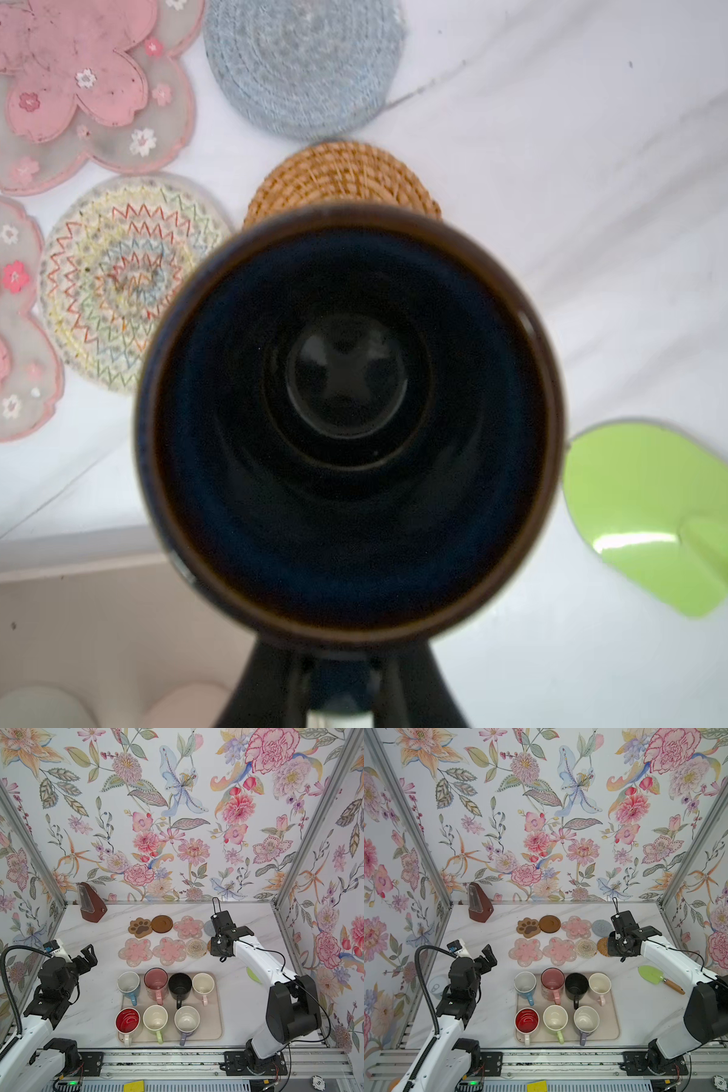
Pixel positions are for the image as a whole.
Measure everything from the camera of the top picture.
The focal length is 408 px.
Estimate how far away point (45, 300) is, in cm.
21.1
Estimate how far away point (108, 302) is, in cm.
21.1
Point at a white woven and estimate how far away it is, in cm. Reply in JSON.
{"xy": [127, 278], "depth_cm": 21.1}
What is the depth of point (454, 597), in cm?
6.3
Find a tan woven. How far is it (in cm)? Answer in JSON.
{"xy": [344, 173], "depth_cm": 21.3}
